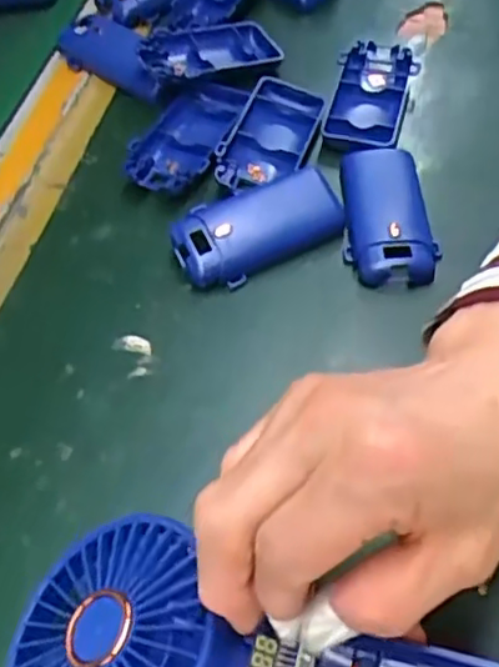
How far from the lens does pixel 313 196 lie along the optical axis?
409 millimetres

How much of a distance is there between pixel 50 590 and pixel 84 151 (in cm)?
27.8

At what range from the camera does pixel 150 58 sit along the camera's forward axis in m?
0.477

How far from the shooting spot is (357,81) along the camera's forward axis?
0.477 m

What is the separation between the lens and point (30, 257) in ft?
1.351

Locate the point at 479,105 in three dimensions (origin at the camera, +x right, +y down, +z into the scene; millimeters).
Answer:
(149, -147, 470)

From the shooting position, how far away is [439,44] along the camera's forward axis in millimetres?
505

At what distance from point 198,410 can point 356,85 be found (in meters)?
0.251

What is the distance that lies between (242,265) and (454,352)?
17.4 centimetres

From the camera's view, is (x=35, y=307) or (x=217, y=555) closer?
(x=217, y=555)

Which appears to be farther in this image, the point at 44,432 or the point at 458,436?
the point at 44,432

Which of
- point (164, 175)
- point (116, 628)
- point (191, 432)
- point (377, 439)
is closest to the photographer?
point (377, 439)

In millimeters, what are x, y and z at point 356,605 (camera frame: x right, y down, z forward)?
(30, 76, 210)

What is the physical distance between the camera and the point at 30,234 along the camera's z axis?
420 millimetres

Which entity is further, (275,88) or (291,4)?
(291,4)

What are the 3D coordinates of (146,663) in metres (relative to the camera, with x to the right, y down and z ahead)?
(-0.033, 0.105, 0.239)

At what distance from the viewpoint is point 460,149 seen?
44.8cm

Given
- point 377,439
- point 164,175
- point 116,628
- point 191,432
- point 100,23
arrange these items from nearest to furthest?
1. point 377,439
2. point 116,628
3. point 191,432
4. point 164,175
5. point 100,23

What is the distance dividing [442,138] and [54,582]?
33.4 cm

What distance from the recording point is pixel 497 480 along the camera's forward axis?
0.203 meters

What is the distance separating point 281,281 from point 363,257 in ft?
0.152

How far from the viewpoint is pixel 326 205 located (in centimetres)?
40.9

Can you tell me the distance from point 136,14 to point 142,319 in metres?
0.266
